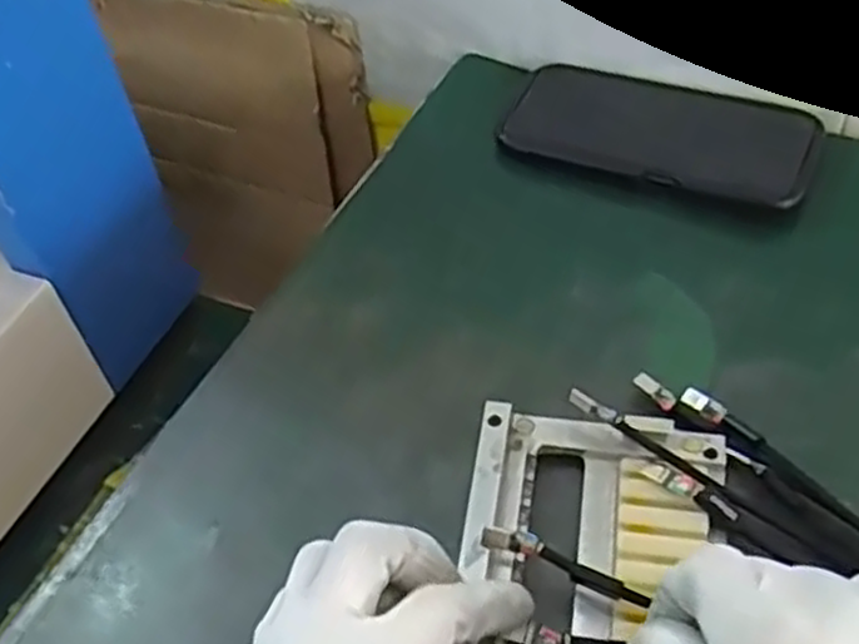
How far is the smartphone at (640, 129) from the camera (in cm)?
50.7
